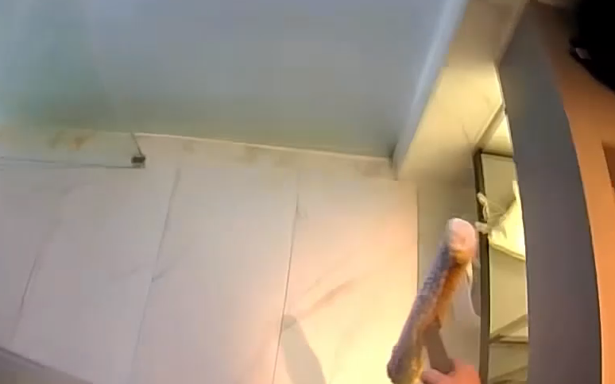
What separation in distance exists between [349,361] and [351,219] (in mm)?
440

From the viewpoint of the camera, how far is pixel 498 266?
116.3 cm

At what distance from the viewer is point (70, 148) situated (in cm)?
151.7

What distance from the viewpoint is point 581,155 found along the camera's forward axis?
27.56 inches

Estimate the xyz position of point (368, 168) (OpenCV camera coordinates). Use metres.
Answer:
(0.198, -0.074, 1.583)

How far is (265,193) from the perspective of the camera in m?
1.547

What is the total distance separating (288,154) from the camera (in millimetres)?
1605

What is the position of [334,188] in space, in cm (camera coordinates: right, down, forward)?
(8.7, -1.2, 154.5)

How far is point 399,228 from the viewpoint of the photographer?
1514 mm

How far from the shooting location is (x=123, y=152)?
1.543m

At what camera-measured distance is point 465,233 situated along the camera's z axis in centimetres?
57.6

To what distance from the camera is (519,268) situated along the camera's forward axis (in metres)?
1.099

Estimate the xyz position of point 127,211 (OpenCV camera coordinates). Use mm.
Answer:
(-568, 64, 1477)
